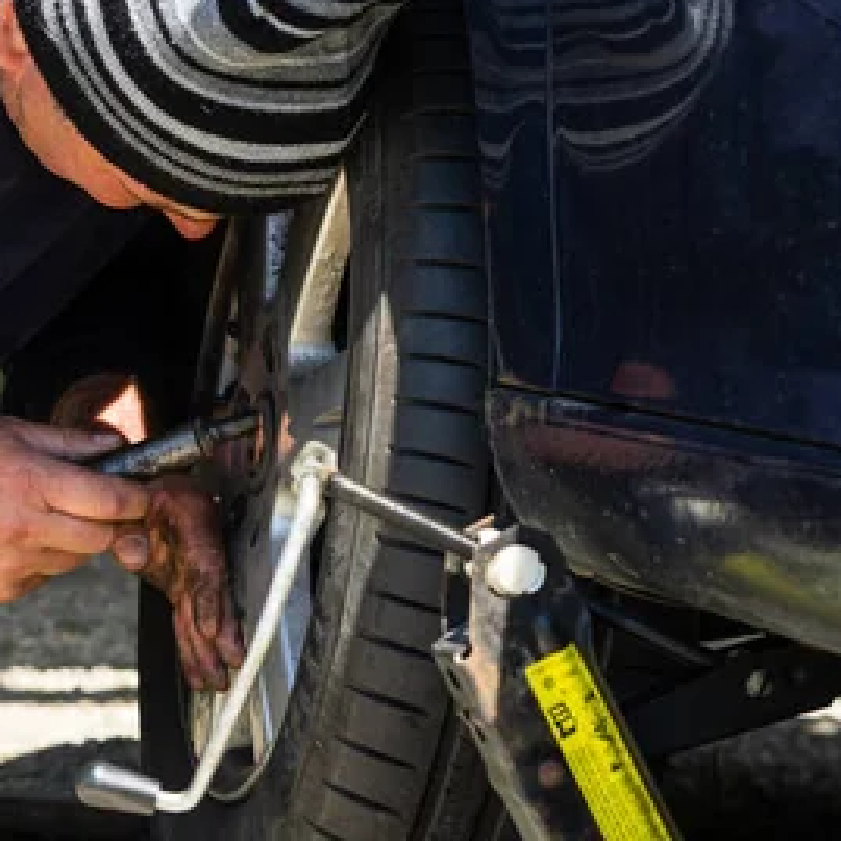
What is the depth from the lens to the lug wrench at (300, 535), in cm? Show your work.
Edges: (334, 449), (91, 808)
Actual span across the line of sight: about 31.6 cm
Span in the image = sqrt((334 - 91)^2 + (808 - 449)^2) = 434 px
Focal length: about 2390 px
Depth = focal length * actual span / span in the image = 2390 * 31.6 / 434 = 174.0 cm
